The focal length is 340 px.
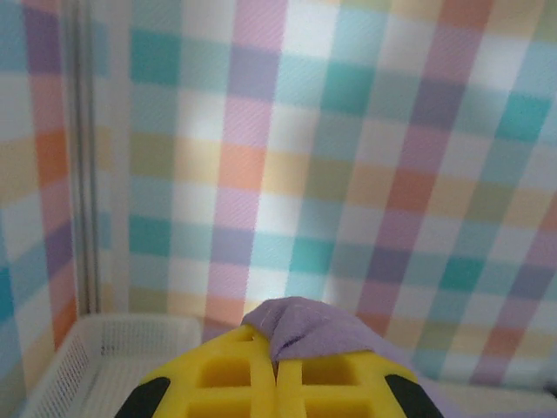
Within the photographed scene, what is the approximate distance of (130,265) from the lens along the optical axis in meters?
0.742

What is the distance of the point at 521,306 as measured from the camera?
0.809 meters

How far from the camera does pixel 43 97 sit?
1.718 feet

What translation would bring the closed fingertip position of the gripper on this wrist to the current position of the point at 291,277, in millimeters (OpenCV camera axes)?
(38, 114, 670)

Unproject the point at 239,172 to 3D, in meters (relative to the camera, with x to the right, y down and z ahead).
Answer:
(-0.067, -0.073, 0.675)

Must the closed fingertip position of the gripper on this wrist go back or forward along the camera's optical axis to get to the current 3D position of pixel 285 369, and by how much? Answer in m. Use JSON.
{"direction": "back", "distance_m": 0.027}

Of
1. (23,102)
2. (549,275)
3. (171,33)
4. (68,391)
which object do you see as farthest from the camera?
(549,275)

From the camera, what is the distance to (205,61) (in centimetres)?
60.1

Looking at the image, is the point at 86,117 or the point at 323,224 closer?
the point at 86,117

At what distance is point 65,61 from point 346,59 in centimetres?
47.7

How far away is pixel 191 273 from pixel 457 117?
0.628m

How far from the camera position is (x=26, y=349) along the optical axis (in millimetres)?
561

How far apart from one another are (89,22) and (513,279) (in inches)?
39.54

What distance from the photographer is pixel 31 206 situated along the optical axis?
20.83 inches

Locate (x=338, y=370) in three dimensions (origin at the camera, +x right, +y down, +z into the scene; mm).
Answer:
(14, 34, 72)

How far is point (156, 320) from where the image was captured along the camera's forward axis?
76.3 cm

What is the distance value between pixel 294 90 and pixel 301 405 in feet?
2.037

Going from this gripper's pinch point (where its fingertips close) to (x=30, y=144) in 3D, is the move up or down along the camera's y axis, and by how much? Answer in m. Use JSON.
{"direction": "up", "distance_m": 0.133}

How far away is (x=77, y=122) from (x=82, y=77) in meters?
0.077

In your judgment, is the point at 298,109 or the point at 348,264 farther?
the point at 348,264

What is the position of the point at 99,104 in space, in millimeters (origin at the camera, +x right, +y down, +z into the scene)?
(-319, -193, 621)

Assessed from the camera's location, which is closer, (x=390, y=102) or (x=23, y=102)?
(x=23, y=102)

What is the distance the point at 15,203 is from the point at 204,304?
0.429 metres

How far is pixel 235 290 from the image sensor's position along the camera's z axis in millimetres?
771

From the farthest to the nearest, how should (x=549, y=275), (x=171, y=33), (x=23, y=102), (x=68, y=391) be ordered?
1. (x=549, y=275)
2. (x=68, y=391)
3. (x=171, y=33)
4. (x=23, y=102)

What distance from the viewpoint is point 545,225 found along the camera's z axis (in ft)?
2.404

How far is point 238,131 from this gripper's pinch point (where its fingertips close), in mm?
587
